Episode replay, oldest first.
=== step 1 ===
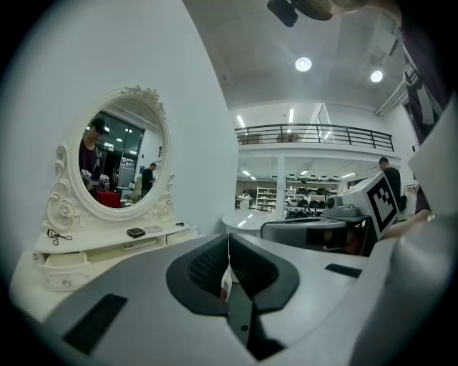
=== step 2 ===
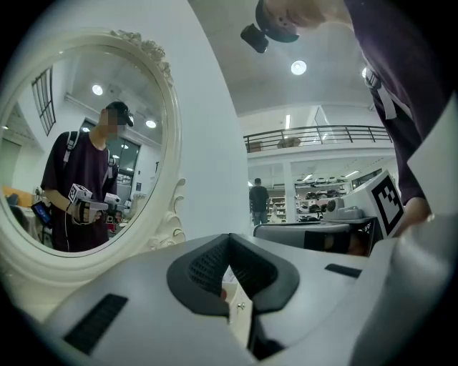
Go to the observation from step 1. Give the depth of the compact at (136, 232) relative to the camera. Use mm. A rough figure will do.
366 mm

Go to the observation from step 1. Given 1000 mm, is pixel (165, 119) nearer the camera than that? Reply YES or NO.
YES

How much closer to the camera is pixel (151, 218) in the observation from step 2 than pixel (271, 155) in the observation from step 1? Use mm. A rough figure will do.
3413 mm

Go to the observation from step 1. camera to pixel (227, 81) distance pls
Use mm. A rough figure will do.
3662 mm

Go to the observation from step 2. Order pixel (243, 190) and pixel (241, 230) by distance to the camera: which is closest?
pixel (241, 230)

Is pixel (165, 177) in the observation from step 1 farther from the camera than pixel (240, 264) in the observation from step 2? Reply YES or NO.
YES

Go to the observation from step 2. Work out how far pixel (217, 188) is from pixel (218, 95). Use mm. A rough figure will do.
829 mm

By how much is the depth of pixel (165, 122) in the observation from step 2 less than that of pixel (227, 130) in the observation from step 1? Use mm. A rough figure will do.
1229 mm

